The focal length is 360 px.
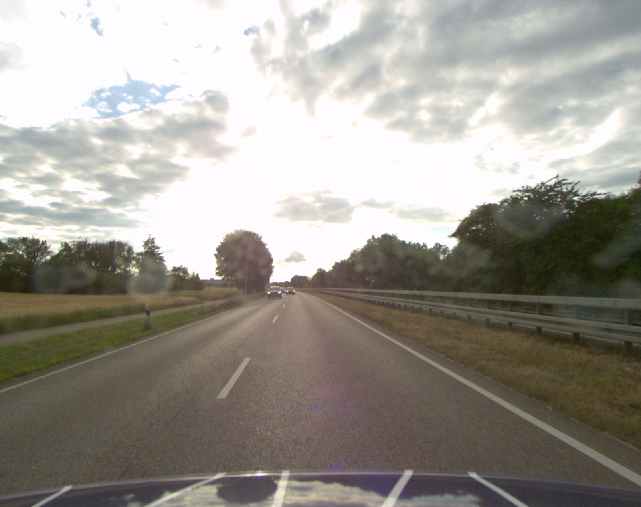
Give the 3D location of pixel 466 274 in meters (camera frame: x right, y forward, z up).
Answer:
(16.92, 44.84, -2.65)

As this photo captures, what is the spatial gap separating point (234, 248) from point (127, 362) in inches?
2126

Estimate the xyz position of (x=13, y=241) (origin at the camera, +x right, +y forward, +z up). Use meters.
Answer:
(-54.11, 59.27, 2.13)

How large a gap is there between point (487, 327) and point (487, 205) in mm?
25879

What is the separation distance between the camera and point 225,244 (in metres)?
63.6

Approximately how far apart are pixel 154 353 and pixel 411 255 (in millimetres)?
54419

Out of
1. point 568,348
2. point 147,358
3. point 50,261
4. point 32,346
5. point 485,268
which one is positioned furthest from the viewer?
point 50,261

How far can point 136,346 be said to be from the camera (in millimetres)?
10250

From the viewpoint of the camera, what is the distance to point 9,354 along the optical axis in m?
11.8

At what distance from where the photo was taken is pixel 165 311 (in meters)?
34.8

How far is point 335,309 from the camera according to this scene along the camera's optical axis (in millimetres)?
24211

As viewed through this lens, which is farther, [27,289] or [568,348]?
[27,289]

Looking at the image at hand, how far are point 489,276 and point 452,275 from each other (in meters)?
12.4

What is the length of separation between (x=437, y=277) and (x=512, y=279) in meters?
19.0

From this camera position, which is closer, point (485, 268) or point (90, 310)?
point (90, 310)

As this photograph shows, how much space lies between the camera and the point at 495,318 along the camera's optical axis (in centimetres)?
1194

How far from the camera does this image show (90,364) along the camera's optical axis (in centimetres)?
772

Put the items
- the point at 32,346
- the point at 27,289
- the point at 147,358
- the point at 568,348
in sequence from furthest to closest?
1. the point at 27,289
2. the point at 32,346
3. the point at 568,348
4. the point at 147,358

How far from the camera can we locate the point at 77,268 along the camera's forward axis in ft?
208

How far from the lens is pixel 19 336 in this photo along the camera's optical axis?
16224mm

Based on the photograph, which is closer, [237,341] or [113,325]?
[237,341]

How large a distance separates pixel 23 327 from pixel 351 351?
1853 cm

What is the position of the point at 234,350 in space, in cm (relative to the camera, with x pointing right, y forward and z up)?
(-232, 929, -259)
